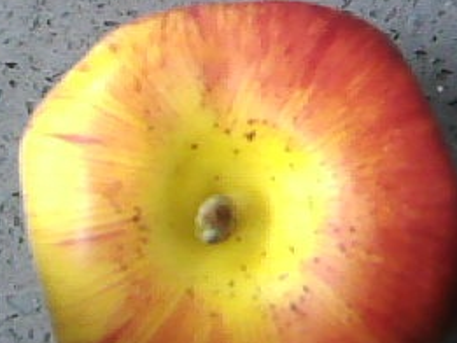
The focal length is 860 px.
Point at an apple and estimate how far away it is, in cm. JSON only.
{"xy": [246, 205], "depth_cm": 12.2}
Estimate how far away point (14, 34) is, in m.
0.190
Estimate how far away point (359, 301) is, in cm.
11.3
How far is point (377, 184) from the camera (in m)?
0.116
